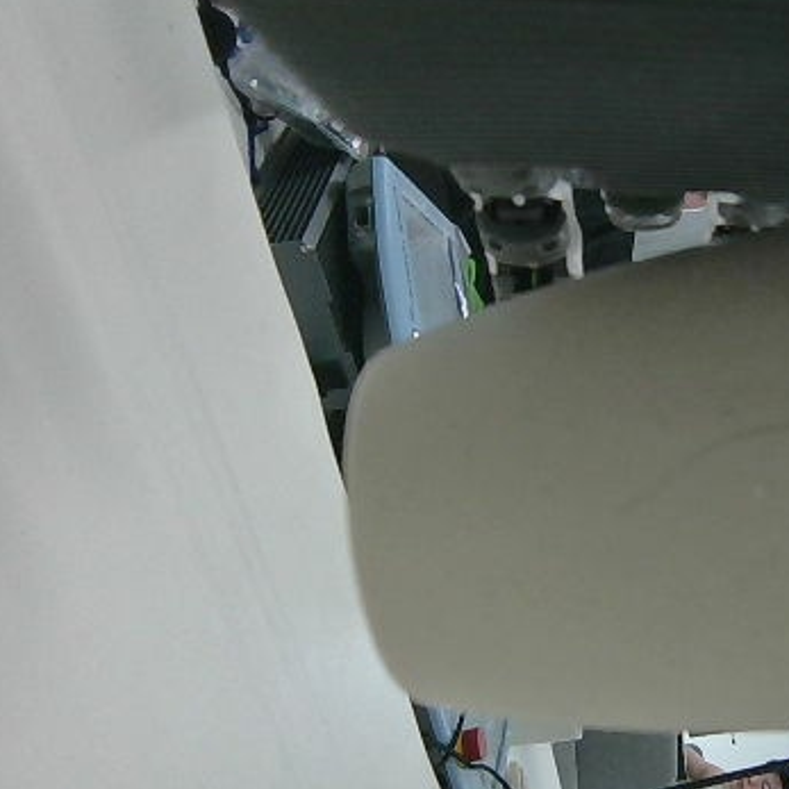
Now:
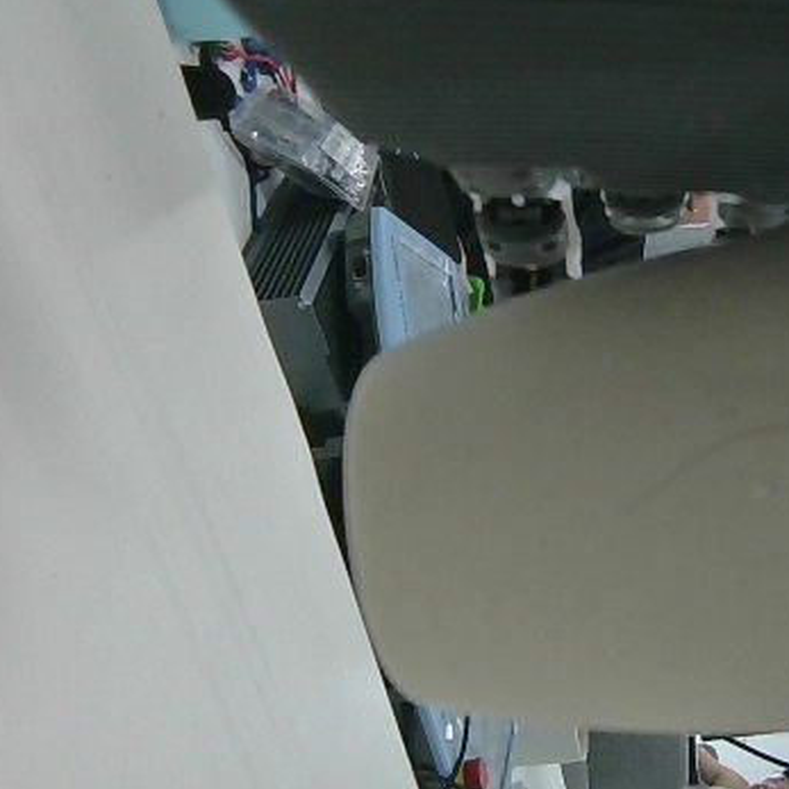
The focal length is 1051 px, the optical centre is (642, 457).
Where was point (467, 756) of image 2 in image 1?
[465, 726]
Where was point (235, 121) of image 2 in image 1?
[234, 69]
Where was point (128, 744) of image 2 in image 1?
[141, 654]
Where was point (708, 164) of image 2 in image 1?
on the gripper
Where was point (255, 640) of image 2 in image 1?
[265, 569]
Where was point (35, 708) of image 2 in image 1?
[49, 603]
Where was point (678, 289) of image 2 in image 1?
on the gripper
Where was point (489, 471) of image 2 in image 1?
moved
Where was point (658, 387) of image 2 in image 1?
moved
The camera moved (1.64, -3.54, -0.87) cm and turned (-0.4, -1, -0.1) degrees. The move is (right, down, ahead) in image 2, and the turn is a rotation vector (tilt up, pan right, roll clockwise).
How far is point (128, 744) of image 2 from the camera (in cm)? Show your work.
In image 1: (141, 654)
Lens distortion: small
With the camera's turn undone = (141, 654) rotated by (0.4, 1, 0.1) degrees = (164, 644)
Shift in y = 644 - 744 = -100 px
Pixels from centre = 644 - 457 = 187 px
Depth = (focal length * move down - pixels from centre * move ahead) / shift = (1051 * (-3.54) - 187 * (-0.87)) / (-100) = (-3720.54 - (-162.69)) / (-100) = -3557.85 / (-100) = 35.6 cm
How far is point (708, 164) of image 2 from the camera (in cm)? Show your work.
In image 1: it moves with the camera, so can't triangulate
Depth by eye ~ 9.2 cm
